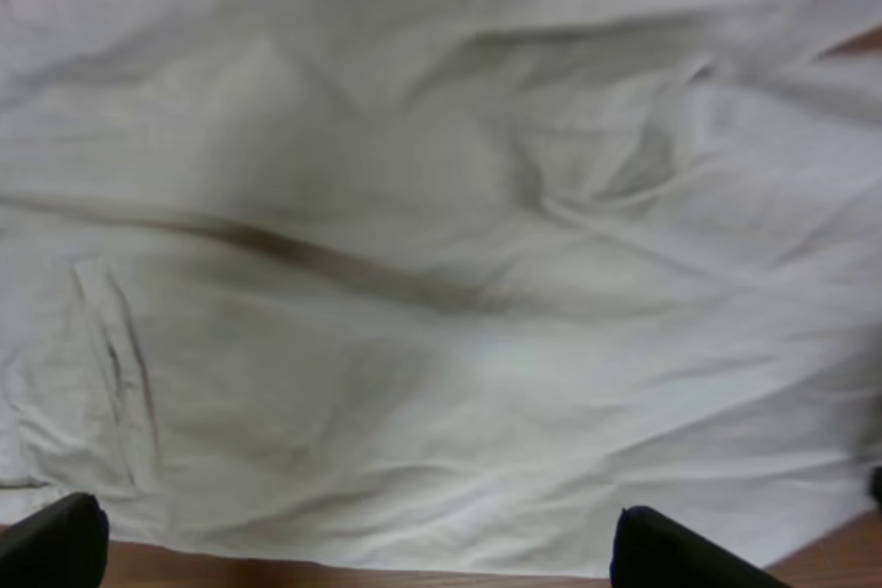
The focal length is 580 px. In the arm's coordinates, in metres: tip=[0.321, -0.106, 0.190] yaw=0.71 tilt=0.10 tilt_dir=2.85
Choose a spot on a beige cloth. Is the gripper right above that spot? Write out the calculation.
Beige cloth: pixel (380, 305)
Going straight down, the gripper lands at: (384, 248)
Offset right in the picture ≈ -0.001 m
Offset up in the picture ≈ -0.028 m
Picture right, in the arm's axes = (cos(yaw), sin(yaw)) = (cos(0.71), sin(0.71)) = (0.758, 0.652)
Picture up, in the arm's axes = (-sin(yaw), cos(yaw)) = (-0.652, 0.758)
Move = offset right × picture right + offset up × picture up = -0.001 × (0.758, 0.652) + (-0.028) × (-0.652, 0.758) = (0.017, -0.022) m
Goal = tip + move = (0.321, -0.106) + (0.017, -0.022) = (0.338, -0.128) m
Distance to move = √(0.017² + (-0.022)²) = 0.028 m
Lined up (within 0.02 m)? 0.028 ≥ 0.02, so no
